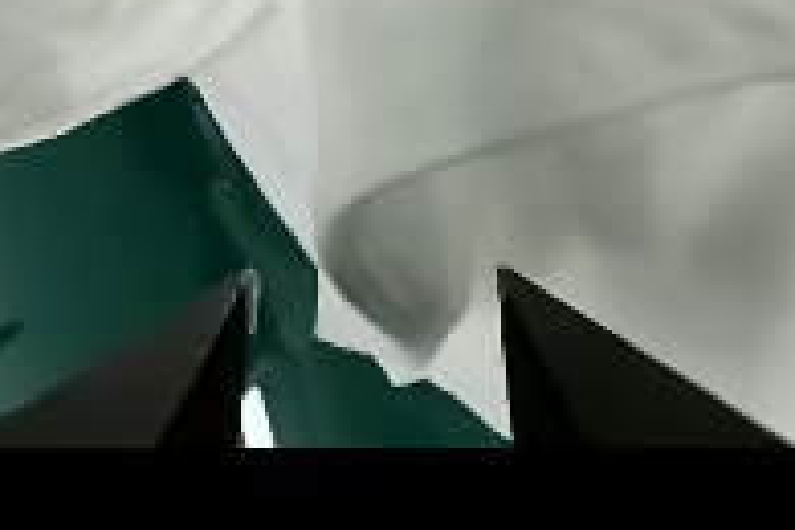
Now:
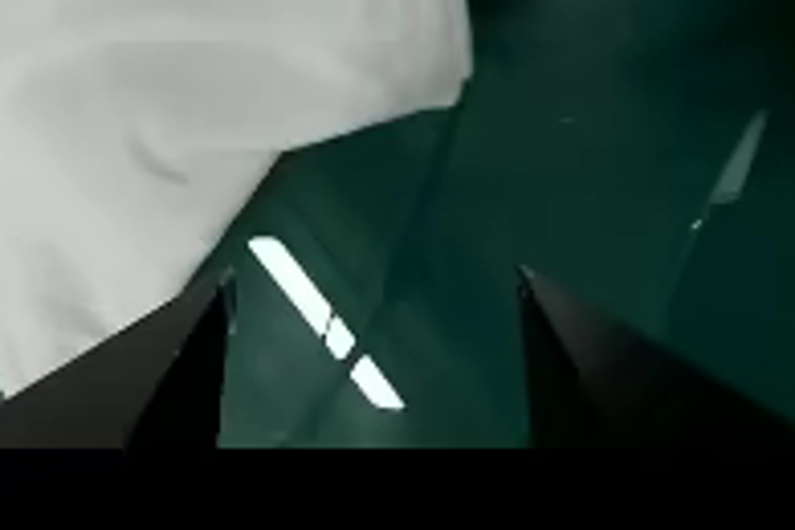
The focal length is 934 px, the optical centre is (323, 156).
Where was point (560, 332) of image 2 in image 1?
on the gripper
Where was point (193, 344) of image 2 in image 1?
on the gripper
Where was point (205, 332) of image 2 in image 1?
on the gripper
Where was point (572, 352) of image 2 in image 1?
on the gripper
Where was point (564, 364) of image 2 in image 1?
on the gripper
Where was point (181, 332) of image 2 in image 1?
on the gripper
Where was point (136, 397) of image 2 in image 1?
on the gripper
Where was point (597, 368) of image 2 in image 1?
on the gripper
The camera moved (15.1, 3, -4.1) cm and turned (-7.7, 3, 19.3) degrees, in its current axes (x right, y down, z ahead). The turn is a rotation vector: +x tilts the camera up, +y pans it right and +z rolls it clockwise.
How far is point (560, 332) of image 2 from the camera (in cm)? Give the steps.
Match in image 1: it moves with the camera, so can't triangulate
Estimated depth: about 15.1 cm
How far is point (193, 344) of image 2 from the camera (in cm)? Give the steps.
Match in image 1: it moves with the camera, so can't triangulate
Estimated depth: about 13.7 cm
